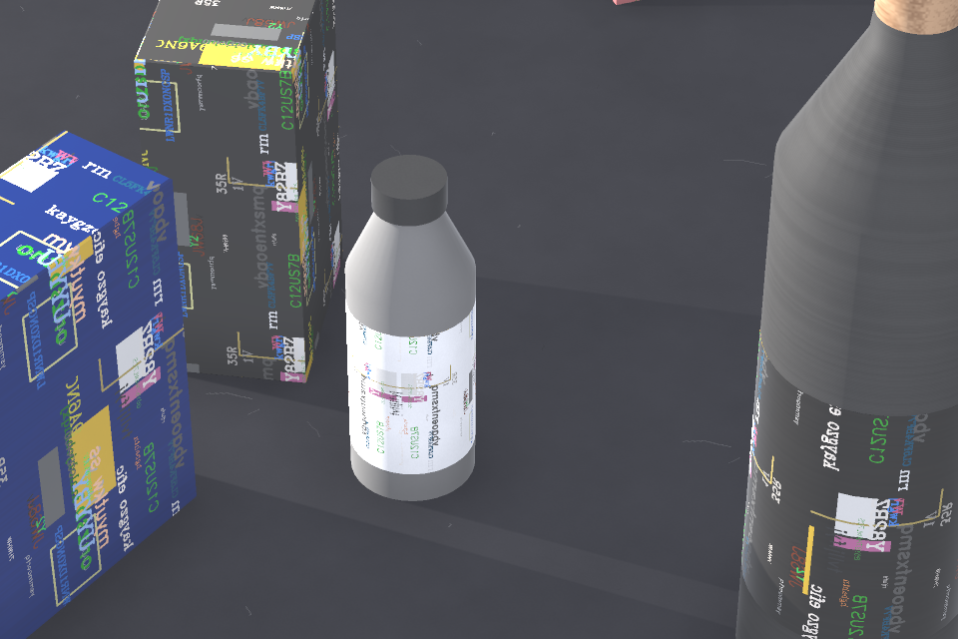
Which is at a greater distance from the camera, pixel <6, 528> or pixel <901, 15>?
pixel <6, 528>
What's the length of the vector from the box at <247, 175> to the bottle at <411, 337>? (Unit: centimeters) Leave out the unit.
10.7
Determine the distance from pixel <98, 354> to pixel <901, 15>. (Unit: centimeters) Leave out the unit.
34.7
